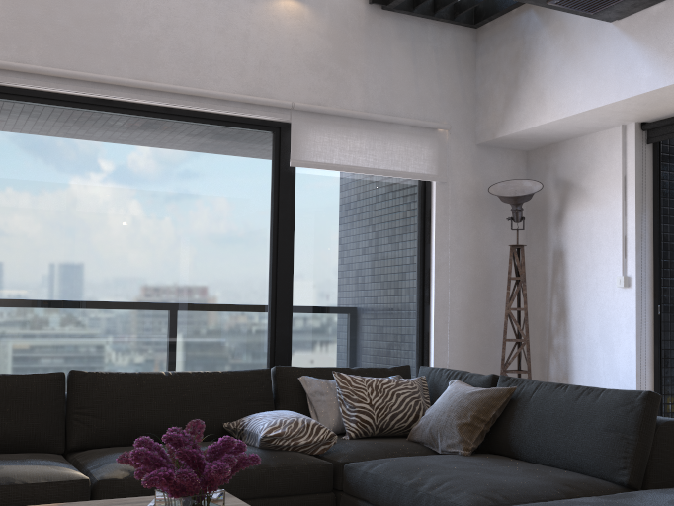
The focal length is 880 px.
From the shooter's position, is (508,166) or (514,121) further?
(508,166)

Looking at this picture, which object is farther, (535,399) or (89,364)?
(89,364)

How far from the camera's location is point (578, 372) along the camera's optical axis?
5.07 meters

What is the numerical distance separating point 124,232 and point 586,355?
8.78ft

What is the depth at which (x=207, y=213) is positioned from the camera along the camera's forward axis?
4823mm

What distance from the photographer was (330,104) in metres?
5.08

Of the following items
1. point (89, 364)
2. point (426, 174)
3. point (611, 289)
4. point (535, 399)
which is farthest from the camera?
point (426, 174)

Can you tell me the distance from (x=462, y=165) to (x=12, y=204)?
8.51 feet

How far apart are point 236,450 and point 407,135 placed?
325cm

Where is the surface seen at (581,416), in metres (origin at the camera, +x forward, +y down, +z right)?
(3.33, 0.63, 0.95)

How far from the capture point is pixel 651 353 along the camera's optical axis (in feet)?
15.4

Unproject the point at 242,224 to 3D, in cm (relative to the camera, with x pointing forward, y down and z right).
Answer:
(490, -16, -52)

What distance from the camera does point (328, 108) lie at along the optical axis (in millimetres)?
5026

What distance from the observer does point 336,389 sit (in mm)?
4264

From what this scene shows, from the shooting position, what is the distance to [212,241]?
15.8 feet

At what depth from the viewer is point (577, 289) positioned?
5.12m

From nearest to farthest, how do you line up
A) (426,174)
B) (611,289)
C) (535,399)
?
(535,399)
(611,289)
(426,174)

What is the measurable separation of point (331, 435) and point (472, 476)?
2.89ft

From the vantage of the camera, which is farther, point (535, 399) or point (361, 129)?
point (361, 129)

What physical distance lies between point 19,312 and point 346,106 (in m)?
2.10

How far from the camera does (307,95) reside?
5027 mm

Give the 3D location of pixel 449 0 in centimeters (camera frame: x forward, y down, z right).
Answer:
(519, -150, 67)

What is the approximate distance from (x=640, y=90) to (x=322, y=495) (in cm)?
242
